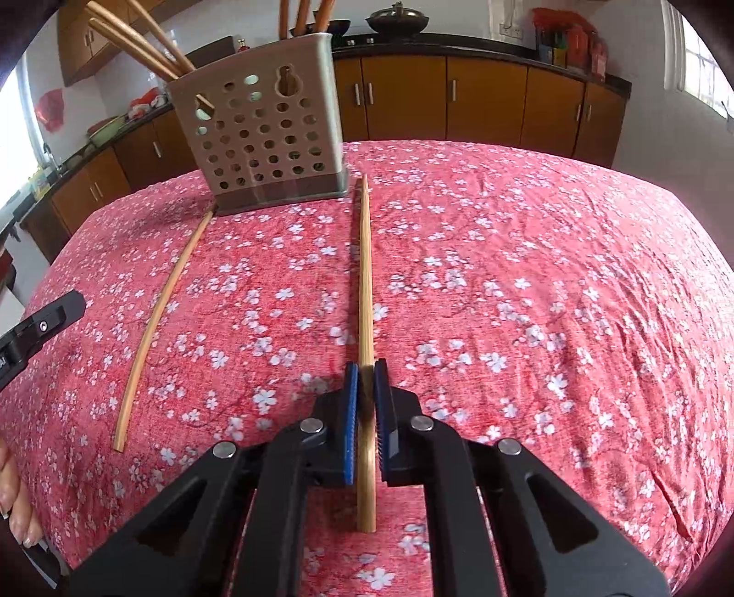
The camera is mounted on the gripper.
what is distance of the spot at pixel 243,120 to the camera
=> 17.4cm.
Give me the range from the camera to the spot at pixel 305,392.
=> 12.7cm.
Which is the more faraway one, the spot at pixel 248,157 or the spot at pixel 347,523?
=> The spot at pixel 248,157.
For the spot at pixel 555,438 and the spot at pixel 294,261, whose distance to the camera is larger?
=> The spot at pixel 294,261.
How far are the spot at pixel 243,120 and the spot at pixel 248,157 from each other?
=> 3.4cm.
